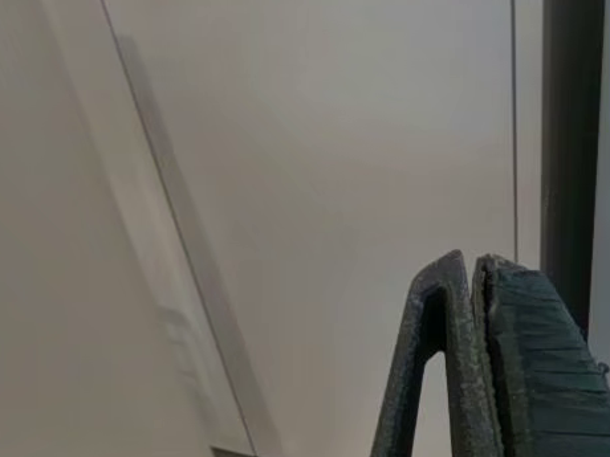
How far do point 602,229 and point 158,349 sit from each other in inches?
16.81

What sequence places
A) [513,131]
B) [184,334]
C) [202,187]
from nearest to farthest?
[513,131] < [202,187] < [184,334]

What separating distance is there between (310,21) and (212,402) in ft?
1.617

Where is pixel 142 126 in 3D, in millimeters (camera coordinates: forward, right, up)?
(745, -130, 83)

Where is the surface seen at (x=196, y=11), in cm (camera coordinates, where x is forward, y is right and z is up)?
(64.9, -7.3, 15.5)

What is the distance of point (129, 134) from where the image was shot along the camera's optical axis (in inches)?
29.75

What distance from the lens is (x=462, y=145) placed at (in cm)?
61.9

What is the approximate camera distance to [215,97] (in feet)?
2.265

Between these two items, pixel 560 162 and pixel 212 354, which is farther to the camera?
pixel 212 354

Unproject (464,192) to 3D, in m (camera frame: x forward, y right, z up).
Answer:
(0.642, 0.123, 0.027)

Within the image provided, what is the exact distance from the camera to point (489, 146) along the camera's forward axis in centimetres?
60.7

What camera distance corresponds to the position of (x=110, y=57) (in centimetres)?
71.2

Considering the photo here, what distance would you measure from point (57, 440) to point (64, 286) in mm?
119

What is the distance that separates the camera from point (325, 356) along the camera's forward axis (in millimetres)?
828

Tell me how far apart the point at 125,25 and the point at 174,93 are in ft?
0.198

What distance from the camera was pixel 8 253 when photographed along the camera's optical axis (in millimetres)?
616

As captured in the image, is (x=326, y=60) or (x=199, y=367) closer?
(x=326, y=60)

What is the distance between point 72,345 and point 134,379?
0.090 metres

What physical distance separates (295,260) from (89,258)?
0.175 m

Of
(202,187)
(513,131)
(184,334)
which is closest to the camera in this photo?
(513,131)

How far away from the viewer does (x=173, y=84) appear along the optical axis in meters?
0.702

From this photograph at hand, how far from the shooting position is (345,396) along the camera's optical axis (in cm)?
85.3

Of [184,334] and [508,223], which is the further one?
[184,334]
